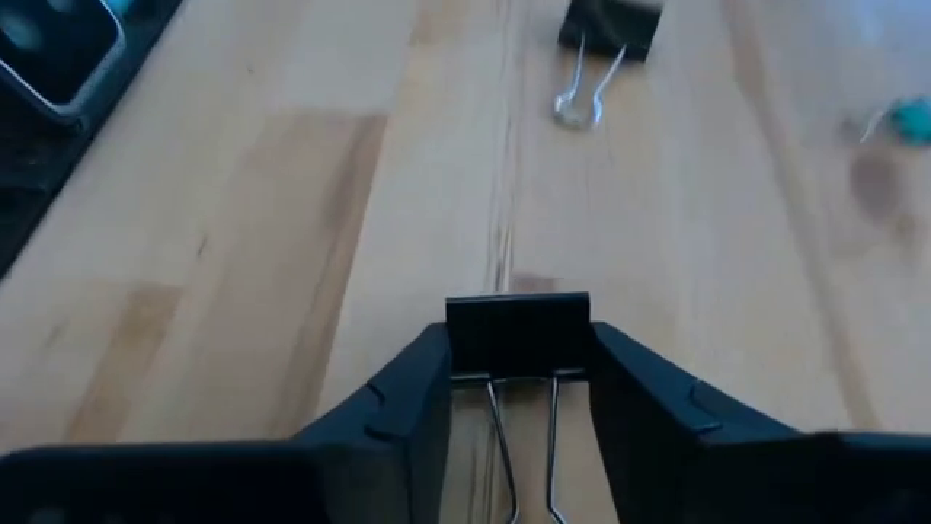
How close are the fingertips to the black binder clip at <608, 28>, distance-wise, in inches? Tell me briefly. About 4.8 inches from the black binder clip at <608, 28>.
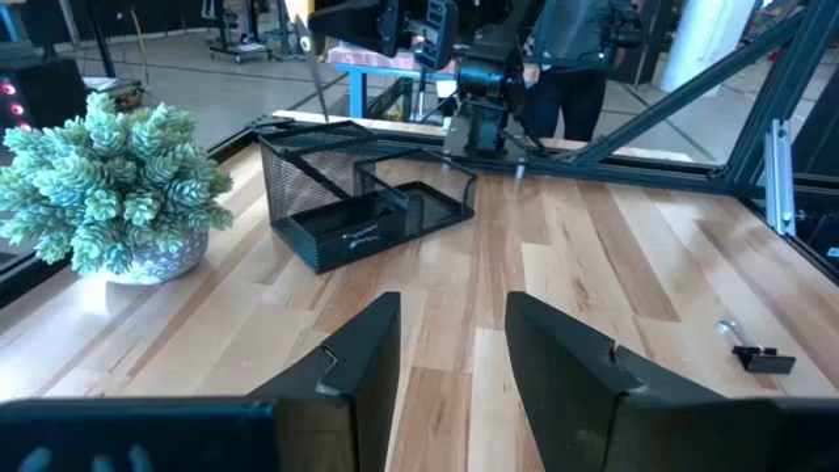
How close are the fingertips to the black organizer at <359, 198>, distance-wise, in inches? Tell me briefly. About 14.3 inches from the black organizer at <359, 198>.
